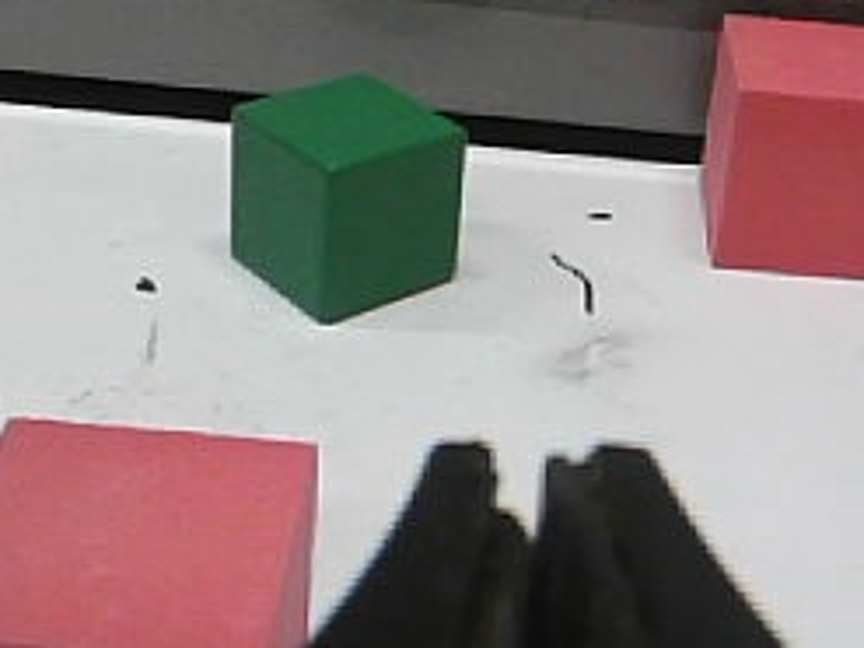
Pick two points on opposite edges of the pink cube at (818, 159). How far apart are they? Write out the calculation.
Real span ~ 7.8 cm
Opposite edges: (808, 270), (832, 26)
Apparent span = sqrt((832 - 808)**2 + (270 - 26)**2) = 245 px
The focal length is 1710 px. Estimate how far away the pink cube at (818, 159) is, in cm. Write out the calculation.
Depth = focal length * real span / apparent span = 1710 * 7.8 / 245 = 54.4 cm
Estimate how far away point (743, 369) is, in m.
0.474
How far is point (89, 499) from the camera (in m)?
0.303
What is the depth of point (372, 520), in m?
0.400
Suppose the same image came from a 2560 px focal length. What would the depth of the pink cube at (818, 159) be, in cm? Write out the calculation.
Depth = focal length * real span / apparent span = 2560 * 7.8 / 245 = 81.5 cm
